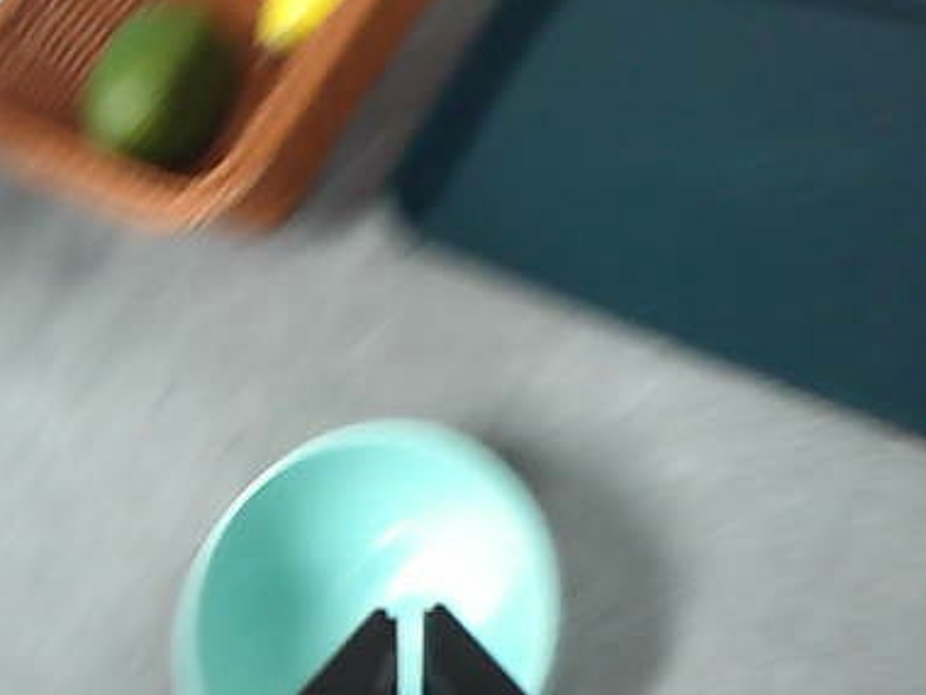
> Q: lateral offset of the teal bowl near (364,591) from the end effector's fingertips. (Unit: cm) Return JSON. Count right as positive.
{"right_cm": -1.5}
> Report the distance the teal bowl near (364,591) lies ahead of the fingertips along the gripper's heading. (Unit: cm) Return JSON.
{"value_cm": 22.9}
